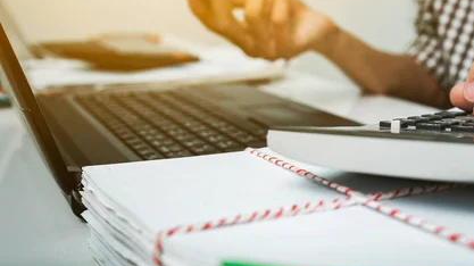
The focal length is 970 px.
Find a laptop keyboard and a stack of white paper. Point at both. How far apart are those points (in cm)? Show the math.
Laptop keyboard: pixel (169, 124), depth ≈ 74.3 cm
Stack of white paper: pixel (193, 71), depth ≈ 104.2 cm
Difference across the image ≈ 5.3 cm
Depth difference = 104.2 - 74.3 = 29.9 cm
Distance = sqrt(difference across the image^2 + depth difference^2) = sqrt(5.3^2 + 29.9^2) = 30.4 cm
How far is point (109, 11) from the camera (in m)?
0.937
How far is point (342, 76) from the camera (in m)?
1.034
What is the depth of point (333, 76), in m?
1.048
